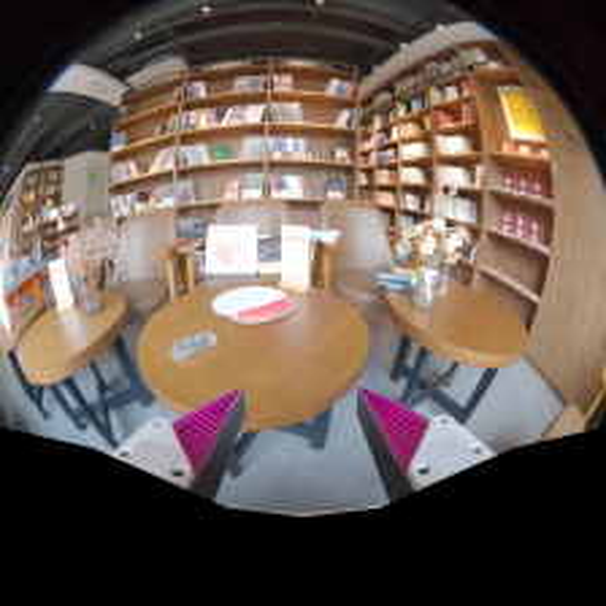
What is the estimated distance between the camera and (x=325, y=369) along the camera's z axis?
1.491ft

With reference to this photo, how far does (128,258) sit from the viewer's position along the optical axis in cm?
118.4

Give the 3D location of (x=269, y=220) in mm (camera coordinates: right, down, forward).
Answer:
(-204, -490, 1356)

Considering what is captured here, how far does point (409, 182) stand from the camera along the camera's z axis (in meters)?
2.681

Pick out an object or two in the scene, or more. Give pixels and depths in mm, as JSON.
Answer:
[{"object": "round wooden table", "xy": [285, 361], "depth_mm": 473}, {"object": "small grey mouse", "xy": [196, 344], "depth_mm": 478}]

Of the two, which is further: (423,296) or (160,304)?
(160,304)

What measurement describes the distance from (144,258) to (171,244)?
0.340 m

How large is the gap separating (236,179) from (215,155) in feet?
1.207

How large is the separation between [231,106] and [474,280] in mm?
2934

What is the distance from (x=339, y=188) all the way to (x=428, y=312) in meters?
1.965

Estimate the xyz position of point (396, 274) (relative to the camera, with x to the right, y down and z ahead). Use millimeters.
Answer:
(373, -110, 897)

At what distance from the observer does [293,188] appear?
2.069 metres

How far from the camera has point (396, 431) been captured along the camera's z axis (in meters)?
0.097

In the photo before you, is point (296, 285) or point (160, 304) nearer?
point (296, 285)

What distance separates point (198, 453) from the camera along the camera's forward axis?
7.9 centimetres

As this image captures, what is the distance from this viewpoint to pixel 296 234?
74.5 centimetres

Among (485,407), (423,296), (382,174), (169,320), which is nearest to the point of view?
(169,320)

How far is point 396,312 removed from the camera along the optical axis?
695 mm
